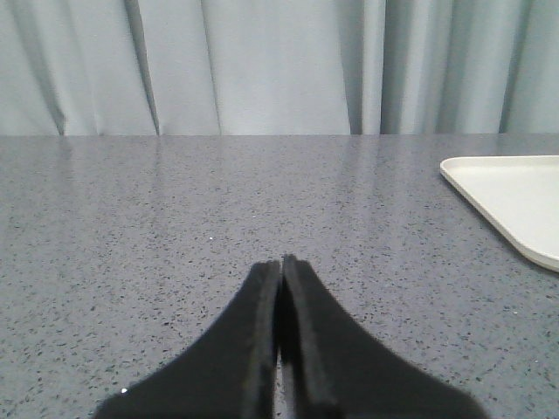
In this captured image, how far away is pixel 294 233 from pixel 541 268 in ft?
0.546

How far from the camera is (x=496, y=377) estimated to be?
196mm

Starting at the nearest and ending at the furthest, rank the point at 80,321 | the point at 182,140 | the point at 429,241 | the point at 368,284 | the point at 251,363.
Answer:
the point at 251,363 < the point at 80,321 < the point at 368,284 < the point at 429,241 < the point at 182,140

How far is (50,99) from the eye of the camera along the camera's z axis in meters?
0.597

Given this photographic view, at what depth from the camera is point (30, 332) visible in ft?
0.750

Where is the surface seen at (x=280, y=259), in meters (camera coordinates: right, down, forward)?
(0.000, 0.047, 0.292)

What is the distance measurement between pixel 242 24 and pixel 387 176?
28.4 centimetres

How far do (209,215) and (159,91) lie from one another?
0.948 ft

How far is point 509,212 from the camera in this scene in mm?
356

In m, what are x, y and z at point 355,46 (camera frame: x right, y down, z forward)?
(0.103, -0.195, 0.585)

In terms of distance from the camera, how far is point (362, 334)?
0.079m

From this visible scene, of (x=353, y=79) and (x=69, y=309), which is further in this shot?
(x=353, y=79)

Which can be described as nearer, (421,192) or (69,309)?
(69,309)

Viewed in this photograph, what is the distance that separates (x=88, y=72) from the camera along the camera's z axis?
0.570 metres

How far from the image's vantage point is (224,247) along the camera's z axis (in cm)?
31.0

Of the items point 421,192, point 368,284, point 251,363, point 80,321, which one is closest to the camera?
point 251,363

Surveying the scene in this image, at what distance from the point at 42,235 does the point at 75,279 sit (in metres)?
0.080

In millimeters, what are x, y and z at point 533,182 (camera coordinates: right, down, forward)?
(247, -8, 422)

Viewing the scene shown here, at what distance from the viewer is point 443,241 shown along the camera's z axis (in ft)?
1.035

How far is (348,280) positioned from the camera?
0.882ft

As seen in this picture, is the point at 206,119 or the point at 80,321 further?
the point at 206,119

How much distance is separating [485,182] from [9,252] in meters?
0.413

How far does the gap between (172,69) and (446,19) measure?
0.379 m
